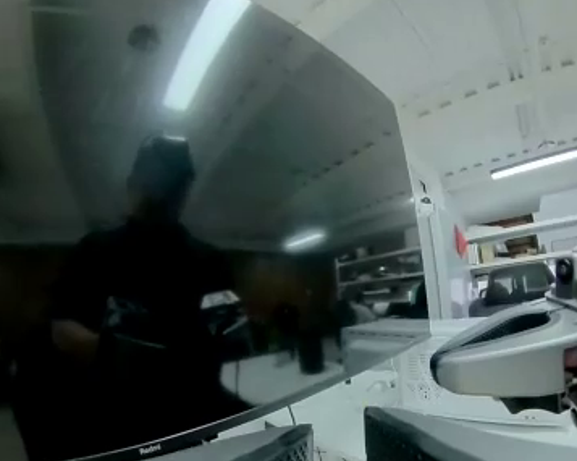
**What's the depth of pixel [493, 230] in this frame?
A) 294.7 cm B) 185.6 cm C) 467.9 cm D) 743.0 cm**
A

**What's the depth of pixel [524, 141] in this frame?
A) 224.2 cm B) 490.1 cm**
A

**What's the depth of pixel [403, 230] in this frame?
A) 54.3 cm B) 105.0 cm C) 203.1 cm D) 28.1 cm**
A

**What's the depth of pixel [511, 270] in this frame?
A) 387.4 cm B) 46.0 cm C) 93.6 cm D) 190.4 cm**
C

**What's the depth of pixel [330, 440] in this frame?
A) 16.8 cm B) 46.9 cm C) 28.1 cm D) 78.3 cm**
B

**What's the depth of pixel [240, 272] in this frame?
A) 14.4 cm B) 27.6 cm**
B

